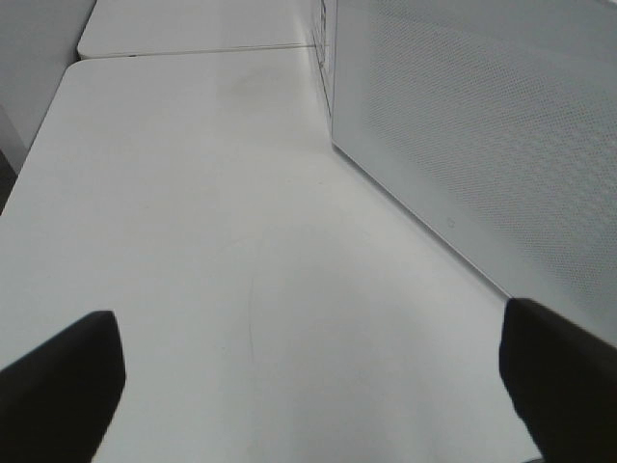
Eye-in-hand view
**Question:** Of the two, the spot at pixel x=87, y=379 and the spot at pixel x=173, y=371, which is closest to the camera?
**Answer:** The spot at pixel x=87, y=379

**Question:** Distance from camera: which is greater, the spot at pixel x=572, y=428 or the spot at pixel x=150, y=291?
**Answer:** The spot at pixel x=150, y=291

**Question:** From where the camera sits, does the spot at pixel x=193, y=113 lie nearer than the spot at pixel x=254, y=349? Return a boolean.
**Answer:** False

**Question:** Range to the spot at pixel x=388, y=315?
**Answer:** Approximately 0.401 metres

